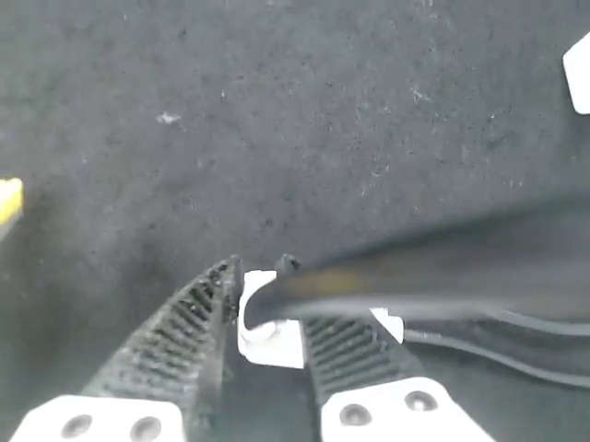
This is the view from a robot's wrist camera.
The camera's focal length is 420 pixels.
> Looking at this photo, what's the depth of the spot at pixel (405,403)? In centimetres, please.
Roughly 7.7 centimetres.
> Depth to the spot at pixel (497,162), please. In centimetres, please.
Roughly 18.0 centimetres.
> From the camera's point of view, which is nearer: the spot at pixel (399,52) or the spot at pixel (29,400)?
The spot at pixel (29,400).
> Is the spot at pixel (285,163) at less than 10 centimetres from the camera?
No.
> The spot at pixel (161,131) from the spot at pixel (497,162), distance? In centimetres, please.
Roughly 14.3 centimetres.
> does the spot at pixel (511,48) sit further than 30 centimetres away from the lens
No.
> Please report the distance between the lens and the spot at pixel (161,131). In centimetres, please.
Roughly 17.7 centimetres.
